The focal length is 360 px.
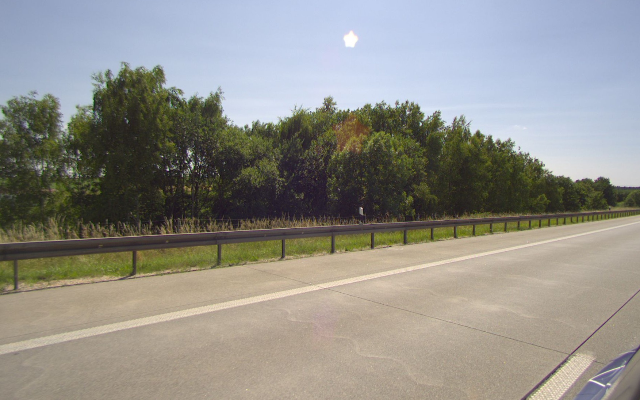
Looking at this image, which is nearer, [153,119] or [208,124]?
[153,119]

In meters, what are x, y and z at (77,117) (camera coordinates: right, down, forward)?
(-16.46, -5.40, 24.13)

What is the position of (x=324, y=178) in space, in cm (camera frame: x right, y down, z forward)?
(37, -164, 2876)

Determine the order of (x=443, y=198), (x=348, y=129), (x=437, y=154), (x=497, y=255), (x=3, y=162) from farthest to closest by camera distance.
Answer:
(x=443, y=198)
(x=437, y=154)
(x=348, y=129)
(x=3, y=162)
(x=497, y=255)

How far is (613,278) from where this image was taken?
289 inches

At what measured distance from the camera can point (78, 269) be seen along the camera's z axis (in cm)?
834

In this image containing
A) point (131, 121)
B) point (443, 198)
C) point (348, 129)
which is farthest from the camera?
point (443, 198)

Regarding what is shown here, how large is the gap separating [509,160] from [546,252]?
1827 inches

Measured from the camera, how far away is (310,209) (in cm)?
3189

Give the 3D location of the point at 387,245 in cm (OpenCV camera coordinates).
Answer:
(252, 163, 1364)

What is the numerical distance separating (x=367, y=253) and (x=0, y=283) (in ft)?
27.9

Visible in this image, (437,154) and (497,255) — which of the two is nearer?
(497,255)

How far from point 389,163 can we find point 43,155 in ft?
69.3

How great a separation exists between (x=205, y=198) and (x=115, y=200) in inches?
463

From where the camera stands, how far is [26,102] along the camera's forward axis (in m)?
22.9

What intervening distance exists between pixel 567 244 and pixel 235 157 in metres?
19.8

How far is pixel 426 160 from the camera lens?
35.0 meters

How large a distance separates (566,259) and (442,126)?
122 ft

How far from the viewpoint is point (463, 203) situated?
4501cm

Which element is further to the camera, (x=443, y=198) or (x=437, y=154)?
(x=443, y=198)

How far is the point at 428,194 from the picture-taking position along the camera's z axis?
37.0 m

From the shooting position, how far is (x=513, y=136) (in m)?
60.0

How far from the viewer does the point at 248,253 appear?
34.3ft
